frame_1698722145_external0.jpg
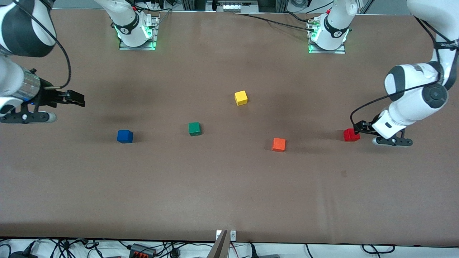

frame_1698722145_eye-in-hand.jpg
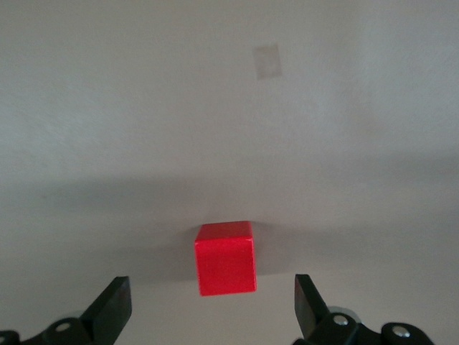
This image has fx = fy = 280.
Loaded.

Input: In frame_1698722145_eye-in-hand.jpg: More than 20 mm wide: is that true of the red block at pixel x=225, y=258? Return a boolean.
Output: true
